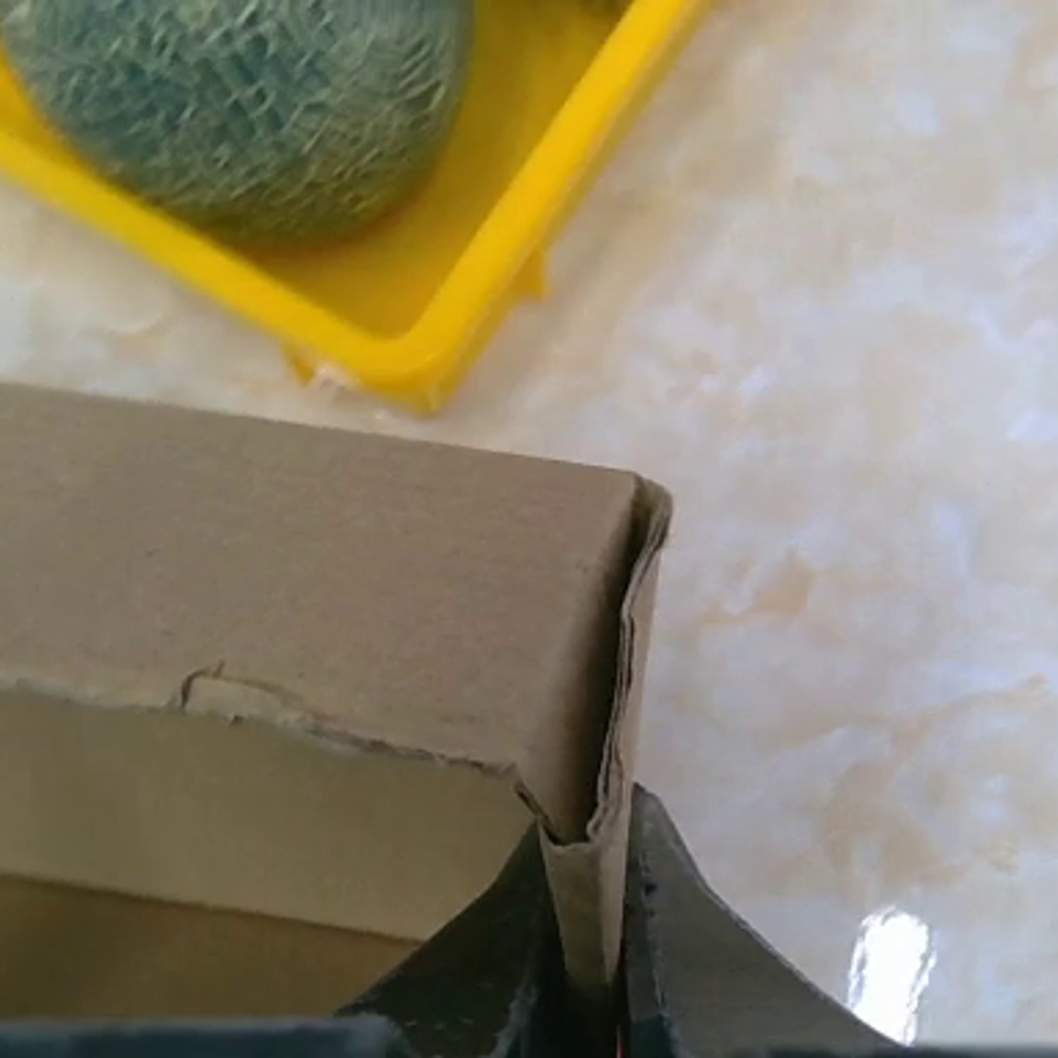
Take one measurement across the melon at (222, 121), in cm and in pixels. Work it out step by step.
Physical size ≈ 9.9 cm
Endpoints: (48, 121), (453, 121)
Apparent size = 453 - 48 = 405 px
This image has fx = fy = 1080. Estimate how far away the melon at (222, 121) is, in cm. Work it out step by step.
Distance from the camera = focal length · physical size / apparent size = 1080 · 9.9 / 405 = 26.4 cm
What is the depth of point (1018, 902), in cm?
30.5
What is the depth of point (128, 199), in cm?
27.1
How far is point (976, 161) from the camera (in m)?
0.348
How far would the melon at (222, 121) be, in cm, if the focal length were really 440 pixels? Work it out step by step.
Distance from the camera = focal length · physical size / apparent size = 440 · 9.9 / 405 = 10.8 cm
